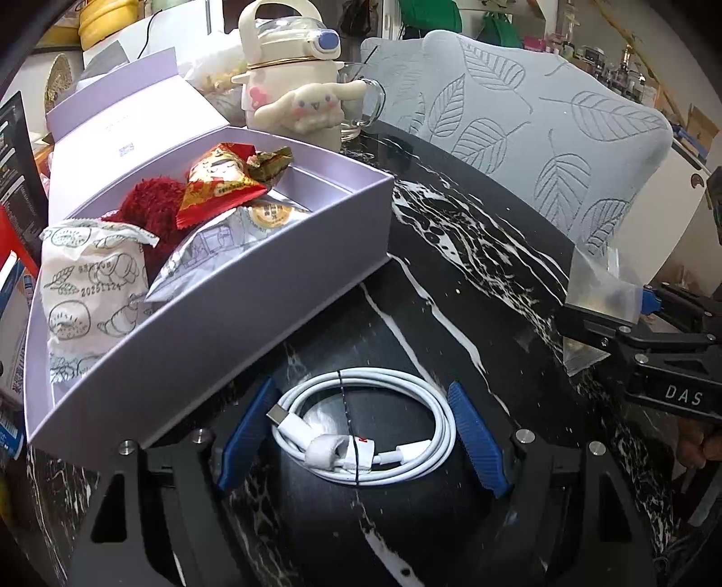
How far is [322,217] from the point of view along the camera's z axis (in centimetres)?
11.1

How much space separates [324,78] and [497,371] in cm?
25.4

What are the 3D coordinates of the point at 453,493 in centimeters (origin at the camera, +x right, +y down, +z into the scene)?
(4.0, 7.9, 9.2)

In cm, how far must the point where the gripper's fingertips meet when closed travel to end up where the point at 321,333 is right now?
3.0

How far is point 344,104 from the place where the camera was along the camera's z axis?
271 millimetres

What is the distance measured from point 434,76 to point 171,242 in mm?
493

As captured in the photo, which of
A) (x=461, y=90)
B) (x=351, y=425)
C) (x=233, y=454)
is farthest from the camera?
(x=461, y=90)

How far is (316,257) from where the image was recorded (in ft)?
0.40

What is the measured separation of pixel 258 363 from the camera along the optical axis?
13.0cm

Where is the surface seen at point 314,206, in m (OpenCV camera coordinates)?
(-0.034, -0.073, 0.195)

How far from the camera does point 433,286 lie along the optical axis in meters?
0.16

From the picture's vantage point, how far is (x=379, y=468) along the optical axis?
0.10m

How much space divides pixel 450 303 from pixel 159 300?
0.16 metres

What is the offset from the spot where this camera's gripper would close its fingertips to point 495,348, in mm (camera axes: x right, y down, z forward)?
(73, -12, 5)

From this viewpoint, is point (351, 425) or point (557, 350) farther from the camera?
point (557, 350)

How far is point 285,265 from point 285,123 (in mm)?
153

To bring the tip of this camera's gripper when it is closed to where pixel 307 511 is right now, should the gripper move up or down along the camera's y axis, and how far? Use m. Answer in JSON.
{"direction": "down", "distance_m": 0.048}

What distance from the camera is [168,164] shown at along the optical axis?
198 mm

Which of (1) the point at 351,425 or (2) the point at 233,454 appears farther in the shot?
(1) the point at 351,425

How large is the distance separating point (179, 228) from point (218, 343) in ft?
0.23

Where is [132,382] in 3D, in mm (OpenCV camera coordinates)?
(-87, 30, 77)

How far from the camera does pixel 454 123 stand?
371 mm

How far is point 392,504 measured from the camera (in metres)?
0.09

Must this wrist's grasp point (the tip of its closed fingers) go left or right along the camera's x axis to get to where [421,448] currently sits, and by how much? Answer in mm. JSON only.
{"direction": "right", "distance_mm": 25}

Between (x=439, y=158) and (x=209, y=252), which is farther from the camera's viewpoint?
(x=439, y=158)

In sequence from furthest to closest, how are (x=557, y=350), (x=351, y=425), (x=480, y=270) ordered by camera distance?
(x=480, y=270) > (x=557, y=350) > (x=351, y=425)

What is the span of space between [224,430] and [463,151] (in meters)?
0.47
